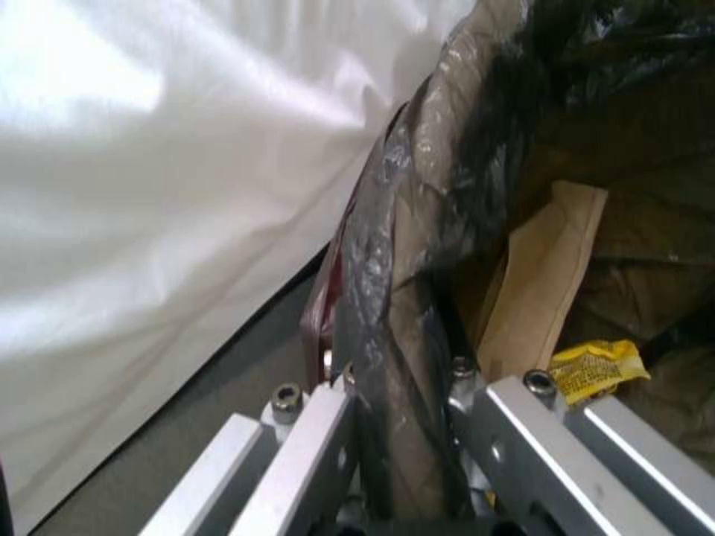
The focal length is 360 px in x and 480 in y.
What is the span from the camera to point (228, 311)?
283 millimetres

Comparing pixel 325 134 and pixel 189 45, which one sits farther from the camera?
pixel 325 134

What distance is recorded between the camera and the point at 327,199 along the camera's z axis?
0.288 metres

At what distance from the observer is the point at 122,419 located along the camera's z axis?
0.270 meters

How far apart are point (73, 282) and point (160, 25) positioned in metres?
0.122

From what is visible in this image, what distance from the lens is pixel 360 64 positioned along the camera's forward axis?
259 millimetres

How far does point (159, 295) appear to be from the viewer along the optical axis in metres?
0.237

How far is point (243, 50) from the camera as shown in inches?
8.23

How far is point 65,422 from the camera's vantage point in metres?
0.232

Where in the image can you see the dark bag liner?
(402,313)

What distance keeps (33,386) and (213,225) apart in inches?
4.88

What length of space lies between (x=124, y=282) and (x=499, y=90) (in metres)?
0.224

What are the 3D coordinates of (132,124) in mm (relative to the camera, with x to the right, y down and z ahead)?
(-121, -59, 194)

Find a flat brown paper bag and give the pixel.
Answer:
(544, 276)

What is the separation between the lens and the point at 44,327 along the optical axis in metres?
0.204

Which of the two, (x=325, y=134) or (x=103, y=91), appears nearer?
(x=103, y=91)

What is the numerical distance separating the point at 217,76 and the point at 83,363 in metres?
0.158

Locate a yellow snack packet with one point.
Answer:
(596, 368)

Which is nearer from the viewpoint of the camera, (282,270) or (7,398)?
(7,398)

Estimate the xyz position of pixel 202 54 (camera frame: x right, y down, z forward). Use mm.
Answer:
(-85, -90, 199)
